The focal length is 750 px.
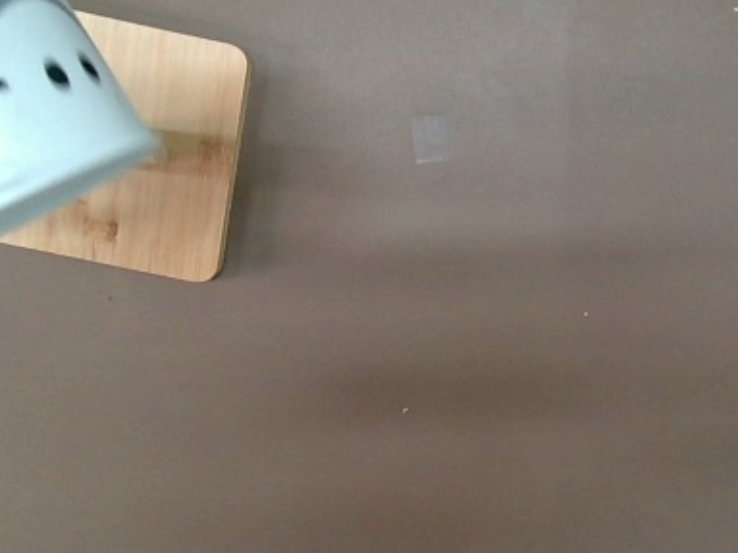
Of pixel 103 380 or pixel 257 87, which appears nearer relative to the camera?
pixel 257 87

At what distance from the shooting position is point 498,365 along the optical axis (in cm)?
52.3

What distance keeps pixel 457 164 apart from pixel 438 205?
3.0cm

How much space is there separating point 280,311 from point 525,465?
20.9 centimetres

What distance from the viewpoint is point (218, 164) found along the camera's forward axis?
513mm

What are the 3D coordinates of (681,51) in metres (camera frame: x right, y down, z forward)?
(0.204, -0.148, 0.473)

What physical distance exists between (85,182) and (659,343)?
394 mm

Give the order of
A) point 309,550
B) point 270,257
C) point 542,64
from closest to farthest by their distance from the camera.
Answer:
point 542,64, point 270,257, point 309,550

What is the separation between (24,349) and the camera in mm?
561

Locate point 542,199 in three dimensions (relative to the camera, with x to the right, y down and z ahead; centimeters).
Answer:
(11.8, -5.2, 49.9)

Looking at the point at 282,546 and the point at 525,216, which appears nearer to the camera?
the point at 525,216

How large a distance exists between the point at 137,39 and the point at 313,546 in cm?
37.5

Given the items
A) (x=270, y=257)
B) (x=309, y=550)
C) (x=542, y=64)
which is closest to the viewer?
(x=542, y=64)

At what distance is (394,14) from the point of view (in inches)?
19.31

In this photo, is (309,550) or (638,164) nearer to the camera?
(638,164)

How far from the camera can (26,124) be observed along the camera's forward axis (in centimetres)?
24.2

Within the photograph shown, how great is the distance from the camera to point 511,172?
49.9 cm

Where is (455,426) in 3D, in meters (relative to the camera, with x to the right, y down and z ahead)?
(0.063, 0.109, 0.534)

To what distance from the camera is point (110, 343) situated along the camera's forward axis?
552mm

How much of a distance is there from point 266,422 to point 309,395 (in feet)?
0.12

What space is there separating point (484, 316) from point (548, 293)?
47 millimetres

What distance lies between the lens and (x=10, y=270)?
55.1 centimetres

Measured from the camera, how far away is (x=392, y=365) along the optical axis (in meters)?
0.53
